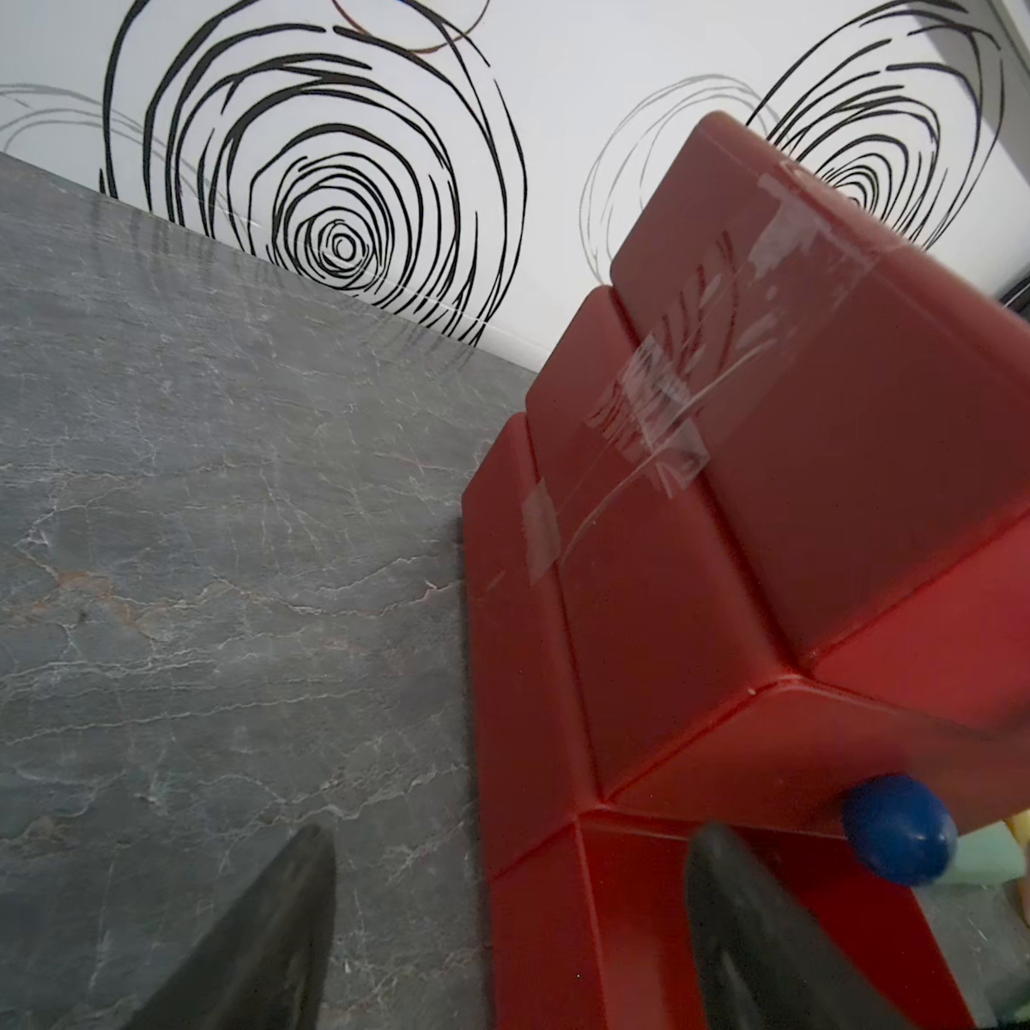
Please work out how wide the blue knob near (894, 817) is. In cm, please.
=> Looks like 3.0 centimetres.
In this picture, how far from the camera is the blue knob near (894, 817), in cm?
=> 17.6 centimetres or so.
